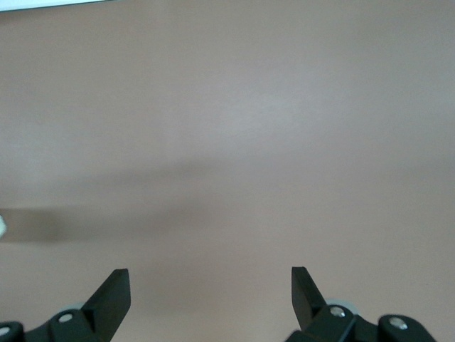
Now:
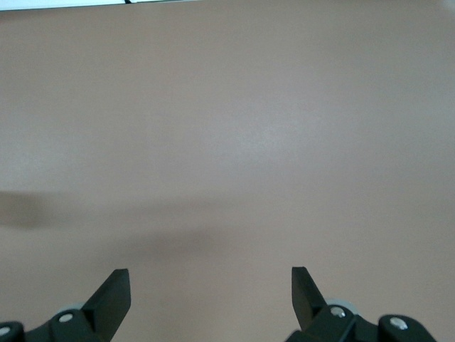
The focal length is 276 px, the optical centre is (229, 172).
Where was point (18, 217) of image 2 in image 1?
[41, 234]
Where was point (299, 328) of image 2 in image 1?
on the gripper
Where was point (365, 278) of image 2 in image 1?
[393, 270]
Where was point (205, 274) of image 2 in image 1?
[236, 278]
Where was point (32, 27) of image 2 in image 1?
[33, 31]
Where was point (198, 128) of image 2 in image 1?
[221, 131]
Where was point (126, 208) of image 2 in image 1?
[151, 218]
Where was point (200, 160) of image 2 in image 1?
[225, 165]
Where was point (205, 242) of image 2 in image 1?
[234, 247]
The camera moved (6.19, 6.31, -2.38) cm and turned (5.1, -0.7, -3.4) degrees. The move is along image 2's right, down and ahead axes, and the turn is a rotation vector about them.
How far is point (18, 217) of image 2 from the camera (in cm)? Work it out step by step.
In image 1: (41, 234)
Lens distortion: small
Corrected for the turn = (41, 234) rotated by (-5.1, 0.7, 3.4) degrees = (38, 248)
Shift in y = 248 - 217 = 31 px
Pixels from centre = 248 - 172 = 76 px
Depth = (focal length · move down - pixels from centre · move ahead) / shift = (276 · 6.31 - 76 · (-2.38)) / 31 = (1741.56 - (-180.88)) / 31 = 1922.44 / 31 = 62.0 cm
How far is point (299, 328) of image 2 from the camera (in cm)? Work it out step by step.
In image 1: it moves with the camera, so can't triangulate
Depth by eye ≈ 62.9 cm
